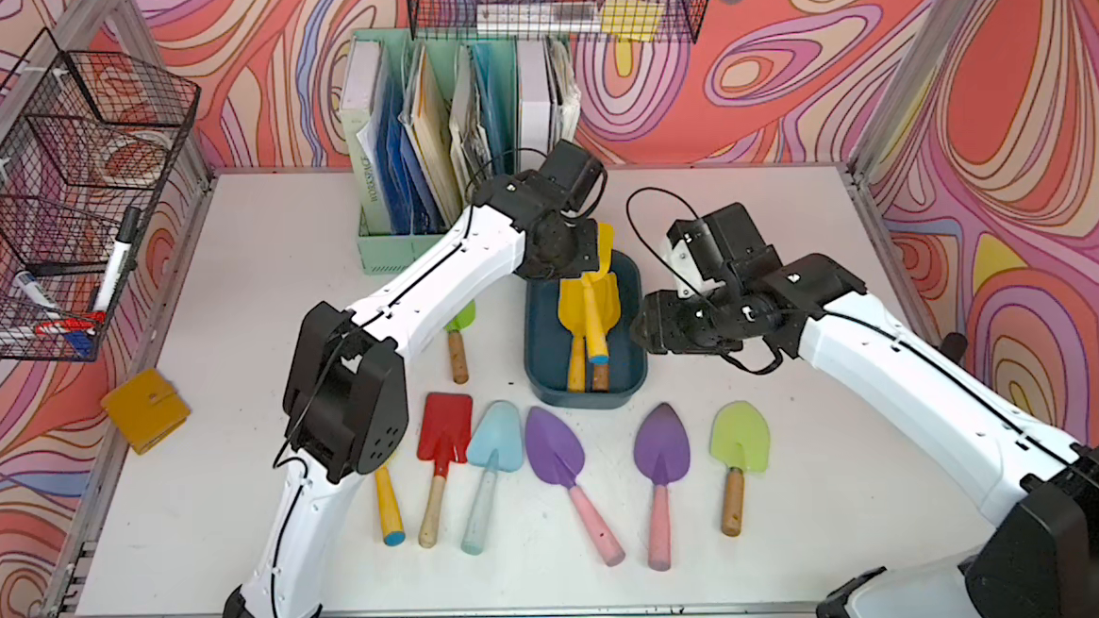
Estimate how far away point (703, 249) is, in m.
0.661
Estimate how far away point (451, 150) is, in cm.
96.7
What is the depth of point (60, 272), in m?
0.755
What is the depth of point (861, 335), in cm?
52.8
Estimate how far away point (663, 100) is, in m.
1.171
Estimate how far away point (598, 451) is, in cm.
90.5
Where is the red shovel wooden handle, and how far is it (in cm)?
(444, 424), 92.0 cm
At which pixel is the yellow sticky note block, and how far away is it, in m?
(149, 409), 0.941 m
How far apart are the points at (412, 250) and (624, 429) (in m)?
0.400
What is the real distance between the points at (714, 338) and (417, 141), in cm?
48.8
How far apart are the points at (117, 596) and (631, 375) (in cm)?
68.9
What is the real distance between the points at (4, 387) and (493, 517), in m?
0.587
